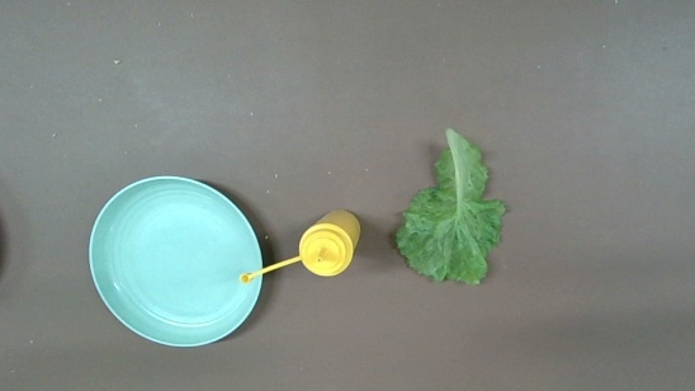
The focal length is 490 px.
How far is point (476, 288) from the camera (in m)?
0.583
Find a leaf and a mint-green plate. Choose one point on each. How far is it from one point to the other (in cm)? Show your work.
Leaf: at (448, 234), depth ~ 55.0 cm
Mint-green plate: at (171, 244), depth ~ 57.1 cm
Offset in the image plane ~ 32.1 cm
Depth offset = 57.1 - 55.0 = 2.1 cm
Total distance = sqrt(offset in the image plane**2 + depth offset**2) = sqrt(32.1**2 + 2.1**2) = 32.2 cm
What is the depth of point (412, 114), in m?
0.543
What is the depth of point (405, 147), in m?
0.550
